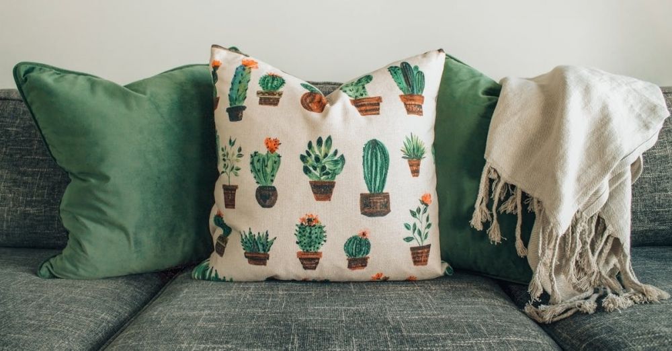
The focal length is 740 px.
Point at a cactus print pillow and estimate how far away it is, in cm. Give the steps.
Pixel: (324, 175)
Opposite edges: (217, 183), (433, 167)
Size in pixels = sqrt((433 - 217)^2 + (183 - 167)^2) = 217 px
Real size ≈ 40.3 cm
Distance = focal length * real size / size in pixels = 740 * 40.3 / 217 = 137.4 cm
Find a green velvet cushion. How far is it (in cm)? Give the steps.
Pixel: (464, 177)
Opposite edges: (452, 58), (484, 274)
Size in pixels = sqrt((484 - 452)^2 + (274 - 58)^2) = 218 px
Real size ≈ 42.8 cm
Distance = focal length * real size / size in pixels = 740 * 42.8 / 218 = 145.3 cm
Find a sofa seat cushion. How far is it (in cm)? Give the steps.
Pixel: (333, 318)
Opposite edges: (108, 345), (531, 321)
Size in pixels = sqrt((531 - 108)^2 + (345 - 321)^2) = 424 px
Real size ≈ 71.5 cm
Distance = focal length * real size / size in pixels = 740 * 71.5 / 424 = 124.8 cm
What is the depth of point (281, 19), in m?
1.820
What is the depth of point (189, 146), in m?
1.488
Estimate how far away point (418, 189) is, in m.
1.386
